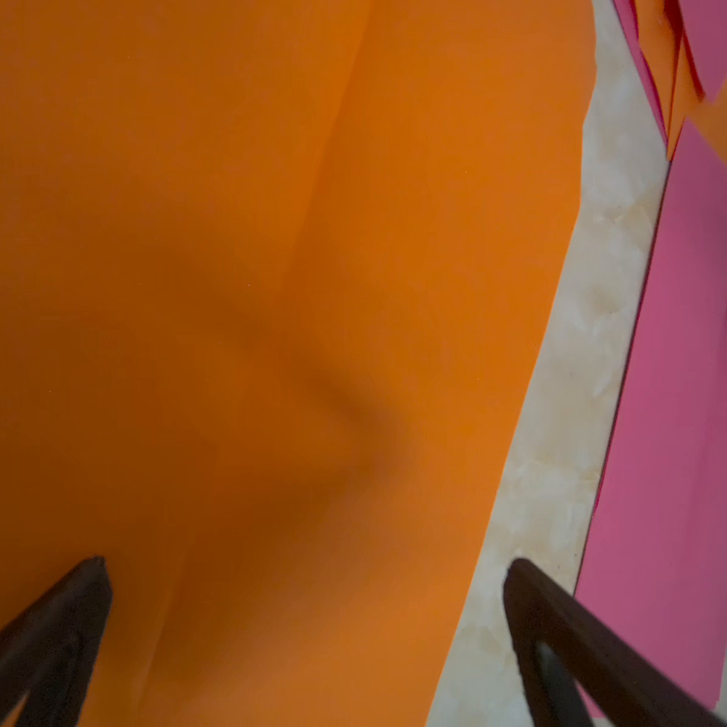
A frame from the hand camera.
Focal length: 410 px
If the hand keeps moving straight where it points, how far until the fingertips are level with the orange sheet at column 143, row 274? -> 3.1 cm
If the hand keeps moving straight where it points, how far until the fingertips are level with the creased pink sheet at column 664, row 541? -> 9.8 cm
Lateral offset direction of the creased pink sheet at column 664, row 541 relative to the TCP: left or right? -> right
Gripper needs to face the orange sheet at column 143, row 274. What's the shift across and up/down? -> left by 3.8 cm / up by 6.1 cm
